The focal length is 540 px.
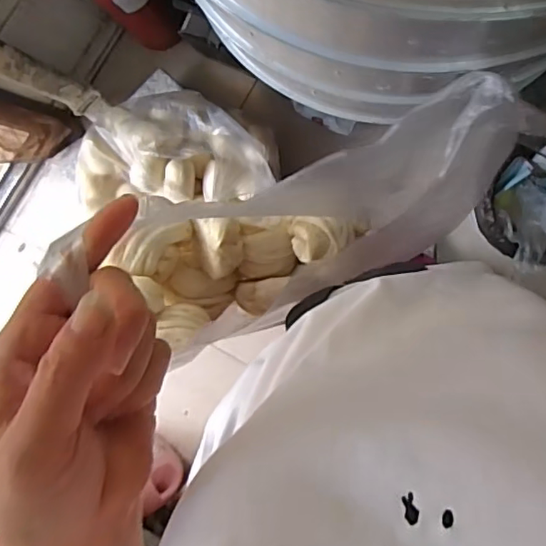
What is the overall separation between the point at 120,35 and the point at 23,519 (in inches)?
50.89

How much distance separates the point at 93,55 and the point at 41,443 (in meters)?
1.249

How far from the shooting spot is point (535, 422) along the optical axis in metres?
0.216

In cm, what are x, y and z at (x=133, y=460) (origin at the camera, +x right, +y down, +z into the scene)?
(-5.8, 7.7, 28.2)

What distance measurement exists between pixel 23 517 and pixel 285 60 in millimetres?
552

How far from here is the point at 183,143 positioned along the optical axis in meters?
1.092

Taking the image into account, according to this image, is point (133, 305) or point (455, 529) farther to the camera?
point (133, 305)

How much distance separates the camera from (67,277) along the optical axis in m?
0.277

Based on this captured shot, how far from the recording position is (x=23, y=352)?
26.2 cm

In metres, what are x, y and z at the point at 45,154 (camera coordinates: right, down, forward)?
(-0.530, -0.303, 1.364)

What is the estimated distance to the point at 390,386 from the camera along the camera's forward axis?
0.903ft

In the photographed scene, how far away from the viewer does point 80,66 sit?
1.263 m

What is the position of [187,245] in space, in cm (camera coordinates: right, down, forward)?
(-10.2, -4.5, 72.3)

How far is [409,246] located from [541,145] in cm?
59.0

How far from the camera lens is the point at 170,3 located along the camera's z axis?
1.079m

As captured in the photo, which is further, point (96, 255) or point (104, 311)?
point (96, 255)

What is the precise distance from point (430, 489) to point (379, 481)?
0.020 metres

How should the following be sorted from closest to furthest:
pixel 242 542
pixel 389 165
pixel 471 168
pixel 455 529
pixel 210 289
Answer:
pixel 455 529
pixel 242 542
pixel 471 168
pixel 389 165
pixel 210 289

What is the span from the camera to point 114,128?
106.1 cm

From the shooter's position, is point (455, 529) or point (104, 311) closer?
point (455, 529)

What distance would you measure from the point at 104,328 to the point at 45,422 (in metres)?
0.035

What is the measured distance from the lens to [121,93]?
4.581 feet

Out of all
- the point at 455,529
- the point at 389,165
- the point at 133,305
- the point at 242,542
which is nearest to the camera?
the point at 455,529
